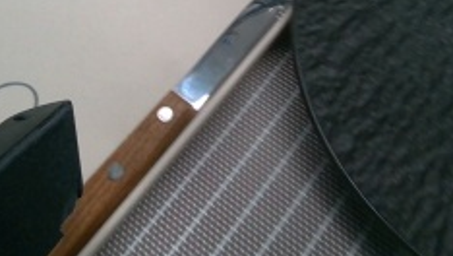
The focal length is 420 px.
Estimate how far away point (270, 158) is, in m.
0.17
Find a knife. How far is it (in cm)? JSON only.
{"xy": [264, 16], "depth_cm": 18.1}
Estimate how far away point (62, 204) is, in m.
0.08
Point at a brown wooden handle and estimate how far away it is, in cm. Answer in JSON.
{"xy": [113, 181], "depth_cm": 15.0}
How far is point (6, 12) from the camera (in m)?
0.20
